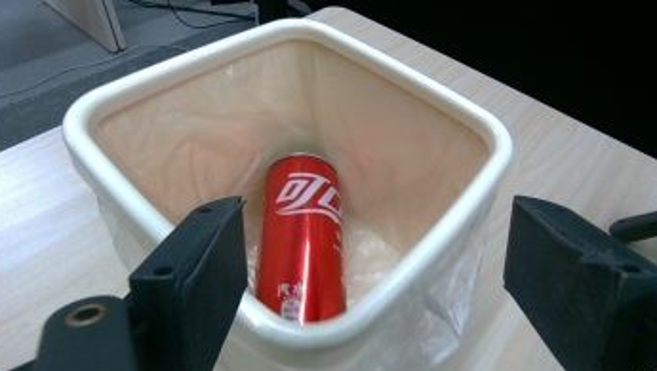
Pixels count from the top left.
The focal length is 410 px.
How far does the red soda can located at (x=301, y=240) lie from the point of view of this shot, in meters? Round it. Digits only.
0.25
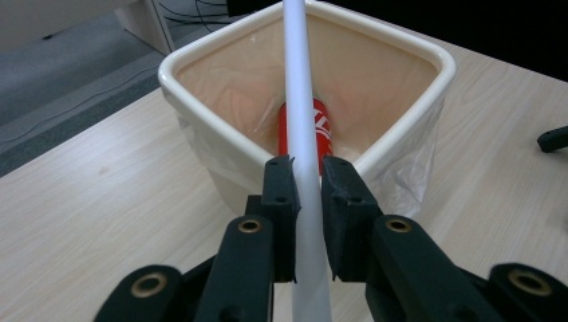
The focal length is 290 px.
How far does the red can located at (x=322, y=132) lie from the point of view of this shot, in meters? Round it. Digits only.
0.28
